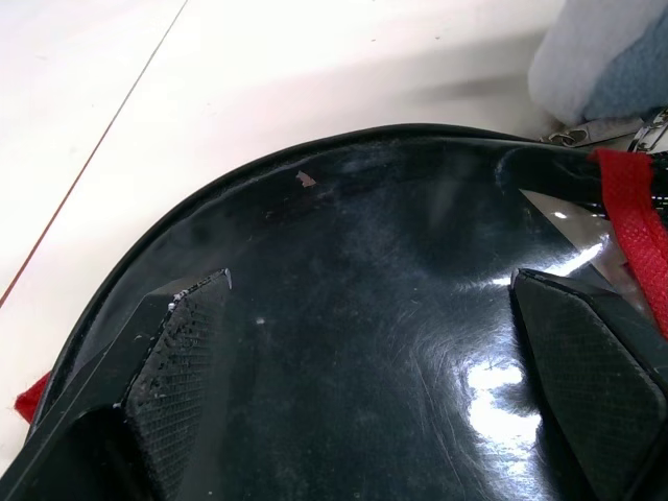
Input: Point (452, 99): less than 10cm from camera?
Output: no
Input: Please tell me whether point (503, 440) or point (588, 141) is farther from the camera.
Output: point (588, 141)
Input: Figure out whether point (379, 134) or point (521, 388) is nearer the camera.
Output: point (521, 388)
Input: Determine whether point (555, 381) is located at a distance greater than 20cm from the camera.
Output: no
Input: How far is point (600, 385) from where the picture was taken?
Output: 7cm
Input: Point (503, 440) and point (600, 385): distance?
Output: 3cm
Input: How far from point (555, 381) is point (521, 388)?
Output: 1cm
